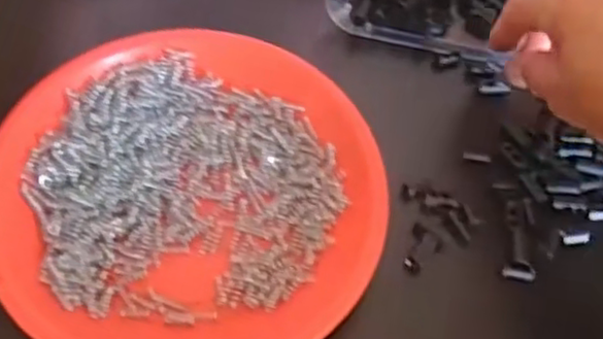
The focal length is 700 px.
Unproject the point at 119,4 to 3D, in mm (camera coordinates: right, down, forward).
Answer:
(-128, -115, 482)

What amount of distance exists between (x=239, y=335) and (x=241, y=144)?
10.5 centimetres

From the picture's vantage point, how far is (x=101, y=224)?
1.141 feet

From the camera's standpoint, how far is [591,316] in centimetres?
37.4

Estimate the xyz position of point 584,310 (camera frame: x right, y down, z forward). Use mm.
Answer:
(146, 73, 376)

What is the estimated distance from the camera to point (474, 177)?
39.7 cm

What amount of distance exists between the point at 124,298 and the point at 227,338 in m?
0.05

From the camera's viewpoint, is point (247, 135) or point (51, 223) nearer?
point (51, 223)

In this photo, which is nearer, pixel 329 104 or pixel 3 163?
pixel 3 163

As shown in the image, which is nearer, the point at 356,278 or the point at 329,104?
the point at 356,278

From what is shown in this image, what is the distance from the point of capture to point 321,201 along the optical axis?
1.207 ft

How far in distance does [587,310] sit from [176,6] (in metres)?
0.33

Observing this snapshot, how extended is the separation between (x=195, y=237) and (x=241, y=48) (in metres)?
0.12

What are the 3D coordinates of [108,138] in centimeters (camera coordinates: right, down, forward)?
(-10.1, -1.6, 36.2)

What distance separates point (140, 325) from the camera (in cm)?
33.1

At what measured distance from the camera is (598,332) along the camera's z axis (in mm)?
373

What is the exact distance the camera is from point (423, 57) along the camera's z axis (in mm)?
451

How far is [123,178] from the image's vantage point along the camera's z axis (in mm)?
356

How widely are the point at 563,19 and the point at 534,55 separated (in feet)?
0.17

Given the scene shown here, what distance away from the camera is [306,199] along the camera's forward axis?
371mm

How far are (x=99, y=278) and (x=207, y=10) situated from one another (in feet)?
0.81
